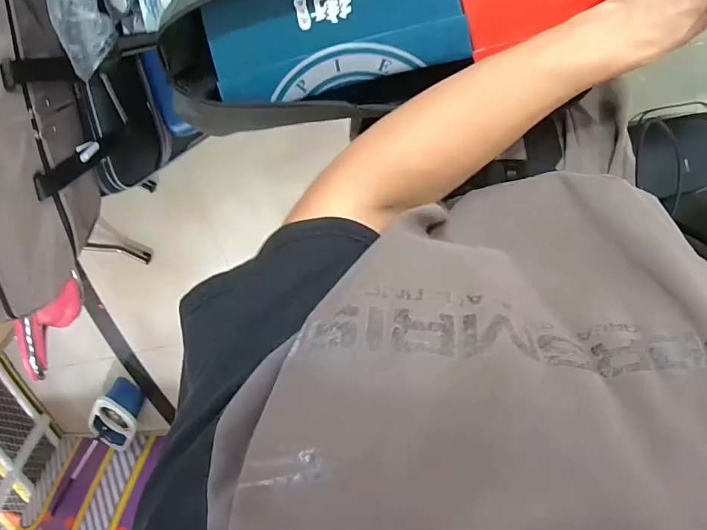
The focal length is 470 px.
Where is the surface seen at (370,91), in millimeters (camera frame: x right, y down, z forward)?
(10, -153, 394)

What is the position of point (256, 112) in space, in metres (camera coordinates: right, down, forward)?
(-0.097, -0.138, 0.413)

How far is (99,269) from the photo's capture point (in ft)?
6.78

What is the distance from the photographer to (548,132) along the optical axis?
0.37 metres

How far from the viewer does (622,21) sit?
0.26 meters

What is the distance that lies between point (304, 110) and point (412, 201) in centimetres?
16.6

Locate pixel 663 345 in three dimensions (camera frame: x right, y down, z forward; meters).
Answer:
(0.145, 0.042, 0.185)

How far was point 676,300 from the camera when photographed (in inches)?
7.74

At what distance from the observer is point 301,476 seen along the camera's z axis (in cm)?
16.1

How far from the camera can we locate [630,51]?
257 millimetres

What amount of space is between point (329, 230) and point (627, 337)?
0.17 m

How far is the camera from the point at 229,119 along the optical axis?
0.42m

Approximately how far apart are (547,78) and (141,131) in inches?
34.45

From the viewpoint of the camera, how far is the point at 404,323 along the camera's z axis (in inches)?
7.74

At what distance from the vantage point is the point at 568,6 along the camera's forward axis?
0.32 metres
